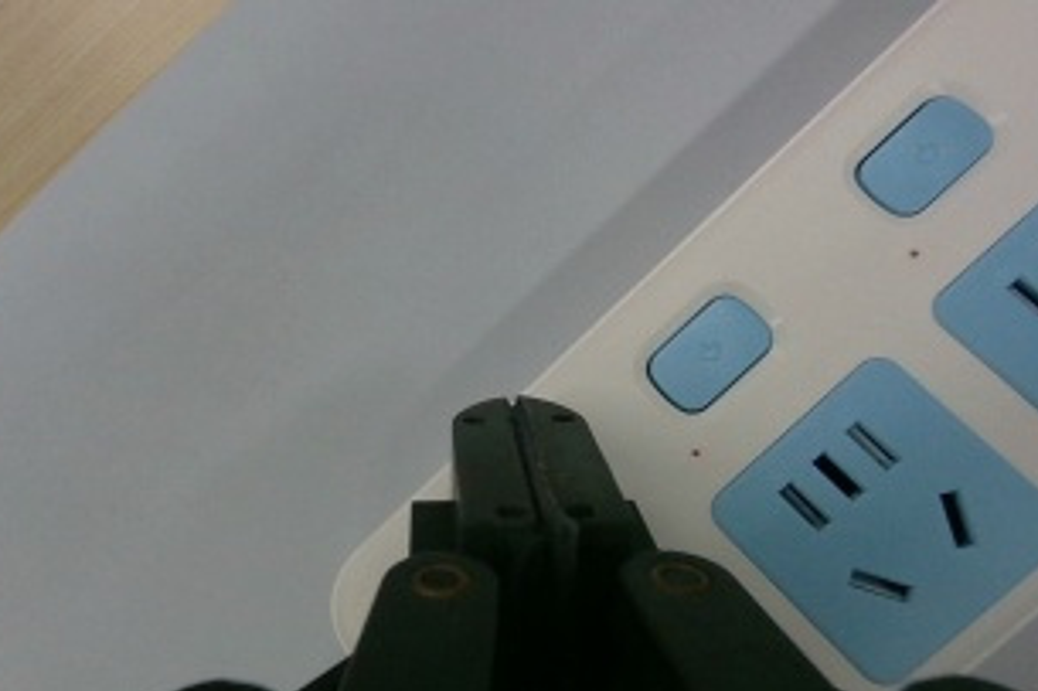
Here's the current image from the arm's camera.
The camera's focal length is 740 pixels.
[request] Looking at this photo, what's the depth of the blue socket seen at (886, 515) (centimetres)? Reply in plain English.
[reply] The camera is separated from the blue socket seen at (886, 515) by 10.3 centimetres.
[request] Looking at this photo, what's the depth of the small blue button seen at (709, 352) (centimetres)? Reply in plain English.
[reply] The camera is separated from the small blue button seen at (709, 352) by 11.1 centimetres.
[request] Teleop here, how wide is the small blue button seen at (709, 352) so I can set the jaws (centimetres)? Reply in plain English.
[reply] A gripper closing on the small blue button seen at (709, 352) needs an opening of about 1.1 centimetres.
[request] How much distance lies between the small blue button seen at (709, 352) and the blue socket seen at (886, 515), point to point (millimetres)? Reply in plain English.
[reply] The estimated distance from the blue socket seen at (886, 515) to the small blue button seen at (709, 352) is 33 millimetres.
